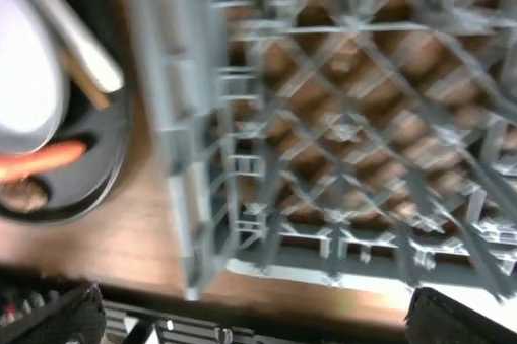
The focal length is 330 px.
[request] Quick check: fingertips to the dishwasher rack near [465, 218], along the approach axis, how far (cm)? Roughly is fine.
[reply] approximately 17 cm
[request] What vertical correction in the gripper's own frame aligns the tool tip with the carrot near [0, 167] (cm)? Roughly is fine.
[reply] 6 cm down
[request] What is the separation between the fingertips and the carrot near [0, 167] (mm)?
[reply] approximately 385 mm
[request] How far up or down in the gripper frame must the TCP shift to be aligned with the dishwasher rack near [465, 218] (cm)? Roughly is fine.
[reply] 7 cm down
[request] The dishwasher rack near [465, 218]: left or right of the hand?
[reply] right
